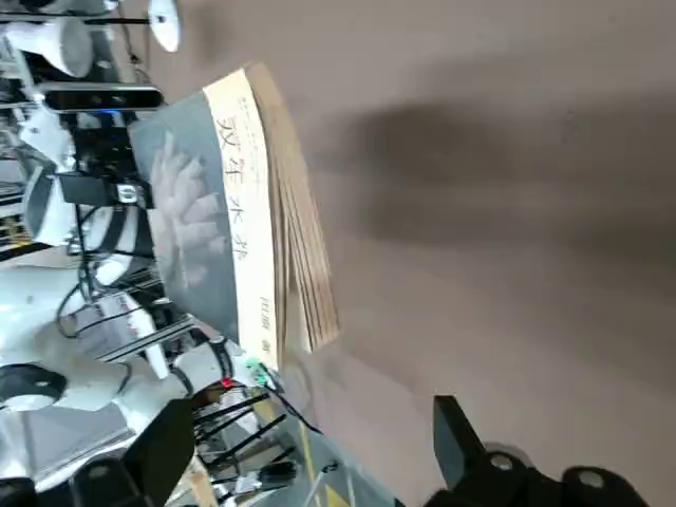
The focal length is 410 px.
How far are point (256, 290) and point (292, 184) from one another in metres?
0.079

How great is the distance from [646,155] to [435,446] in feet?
1.214

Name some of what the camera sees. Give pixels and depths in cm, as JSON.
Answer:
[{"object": "book", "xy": [233, 211], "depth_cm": 27.8}]

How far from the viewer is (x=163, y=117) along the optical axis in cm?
33.0

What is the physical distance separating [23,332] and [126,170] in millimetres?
468

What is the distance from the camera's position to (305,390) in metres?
1.101

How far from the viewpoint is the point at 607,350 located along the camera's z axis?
447mm

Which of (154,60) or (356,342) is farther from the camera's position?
(154,60)

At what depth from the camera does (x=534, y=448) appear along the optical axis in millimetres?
567

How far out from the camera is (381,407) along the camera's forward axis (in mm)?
837

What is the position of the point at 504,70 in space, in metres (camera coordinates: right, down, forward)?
(0.178, -0.200, 0.438)

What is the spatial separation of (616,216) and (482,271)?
0.578 feet

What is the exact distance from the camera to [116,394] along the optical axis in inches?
38.87

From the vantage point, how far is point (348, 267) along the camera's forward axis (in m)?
0.773

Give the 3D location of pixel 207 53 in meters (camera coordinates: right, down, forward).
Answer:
(-0.302, -0.463, 0.931)

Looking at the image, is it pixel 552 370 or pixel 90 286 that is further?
pixel 90 286

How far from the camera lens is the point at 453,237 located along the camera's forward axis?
562 millimetres

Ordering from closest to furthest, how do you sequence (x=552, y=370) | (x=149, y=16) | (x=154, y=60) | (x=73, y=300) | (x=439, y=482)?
1. (x=552, y=370)
2. (x=73, y=300)
3. (x=439, y=482)
4. (x=149, y=16)
5. (x=154, y=60)
